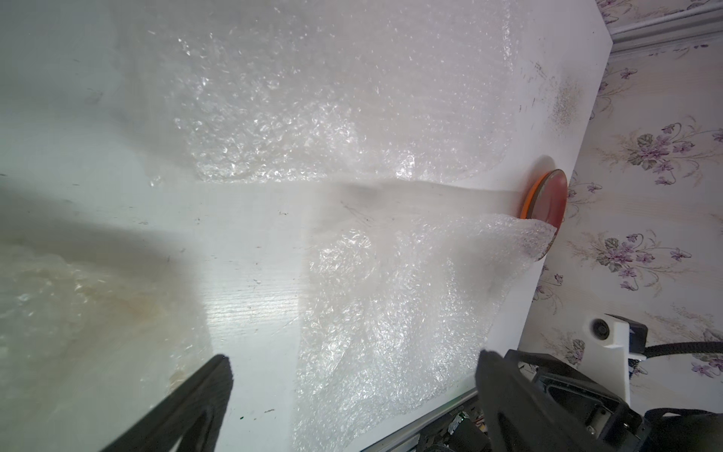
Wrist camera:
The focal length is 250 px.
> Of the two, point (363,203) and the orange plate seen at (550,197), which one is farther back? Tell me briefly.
Looks like the orange plate seen at (550,197).
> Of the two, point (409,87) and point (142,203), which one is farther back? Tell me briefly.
Looks like point (409,87).
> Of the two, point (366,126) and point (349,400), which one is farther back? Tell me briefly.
Looks like point (349,400).
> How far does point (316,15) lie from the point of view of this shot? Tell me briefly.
It's about 0.188 meters away.
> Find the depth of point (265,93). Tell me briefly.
Maybe 0.181 meters.
